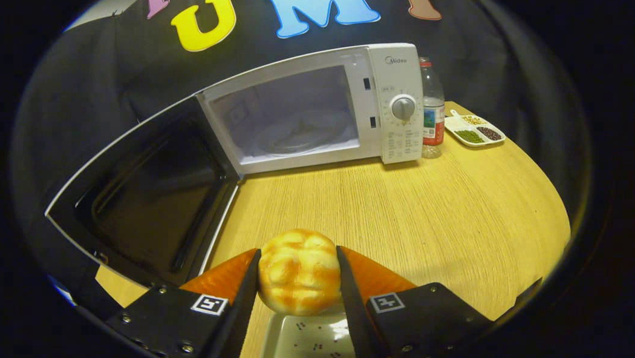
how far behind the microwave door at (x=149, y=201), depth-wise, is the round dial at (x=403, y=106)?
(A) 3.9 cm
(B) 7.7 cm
(B)
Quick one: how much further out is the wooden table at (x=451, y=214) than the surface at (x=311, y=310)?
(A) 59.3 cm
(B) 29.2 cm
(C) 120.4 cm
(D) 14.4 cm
(D)
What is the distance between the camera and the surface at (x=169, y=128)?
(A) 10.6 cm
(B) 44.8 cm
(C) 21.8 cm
(C)
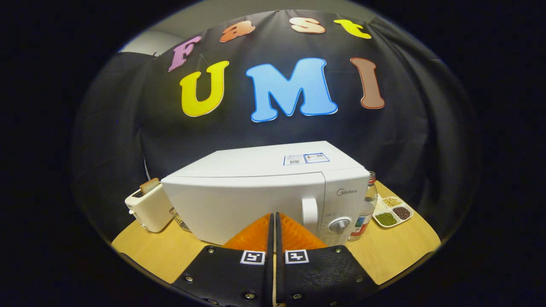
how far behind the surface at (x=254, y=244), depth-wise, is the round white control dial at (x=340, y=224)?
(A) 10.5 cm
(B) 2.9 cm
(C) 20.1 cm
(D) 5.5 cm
(A)
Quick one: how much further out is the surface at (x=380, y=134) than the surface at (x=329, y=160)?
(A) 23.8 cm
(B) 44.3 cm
(A)
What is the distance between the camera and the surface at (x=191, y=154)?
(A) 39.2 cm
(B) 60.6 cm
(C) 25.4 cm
(B)
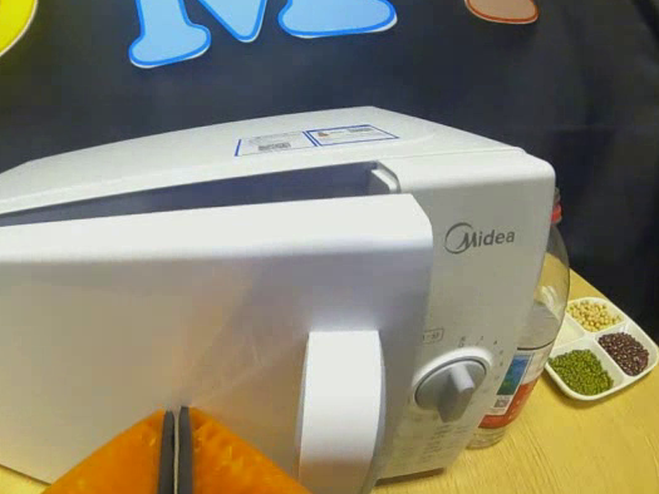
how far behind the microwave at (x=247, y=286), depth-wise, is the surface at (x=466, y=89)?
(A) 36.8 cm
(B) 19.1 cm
(A)
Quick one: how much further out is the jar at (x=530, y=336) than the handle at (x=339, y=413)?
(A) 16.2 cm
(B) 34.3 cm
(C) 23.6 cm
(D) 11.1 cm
(D)
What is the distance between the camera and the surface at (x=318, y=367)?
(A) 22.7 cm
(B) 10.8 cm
(B)
